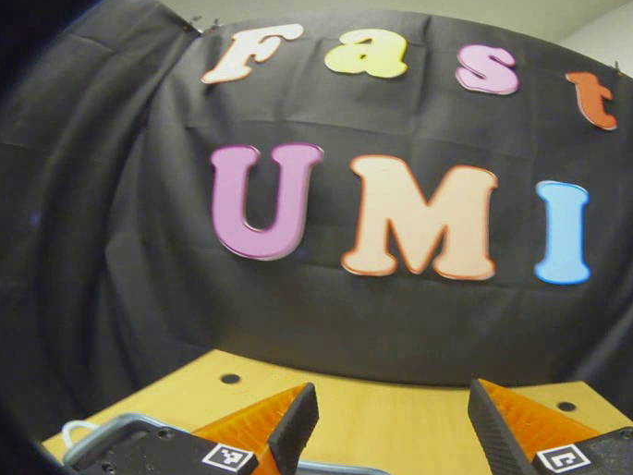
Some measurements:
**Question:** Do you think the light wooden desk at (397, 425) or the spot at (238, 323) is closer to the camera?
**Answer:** The light wooden desk at (397, 425).

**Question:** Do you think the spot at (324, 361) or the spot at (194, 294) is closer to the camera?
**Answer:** The spot at (324, 361).

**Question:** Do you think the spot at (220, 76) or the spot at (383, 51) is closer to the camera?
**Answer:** The spot at (383, 51).

